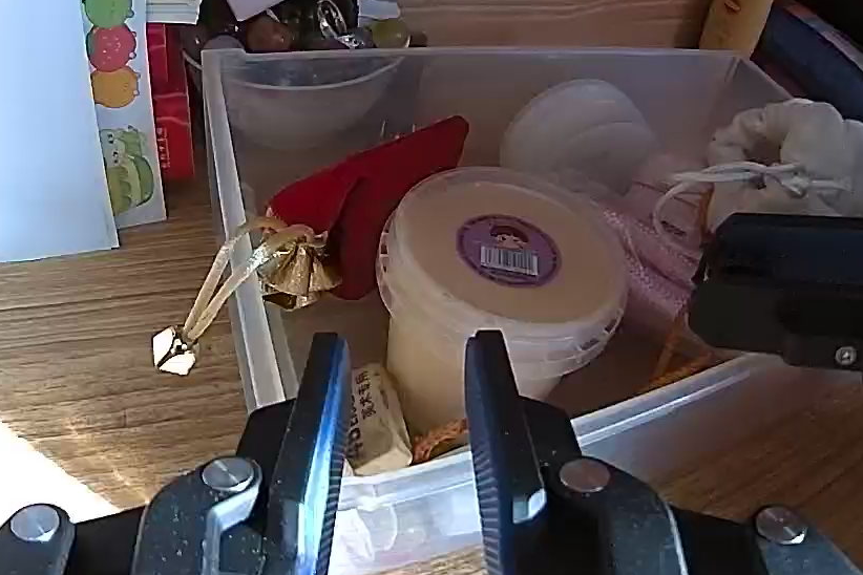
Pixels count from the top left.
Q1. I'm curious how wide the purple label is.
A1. I'd put it at 3 centimeters.

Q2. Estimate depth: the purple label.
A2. About 17 centimeters.

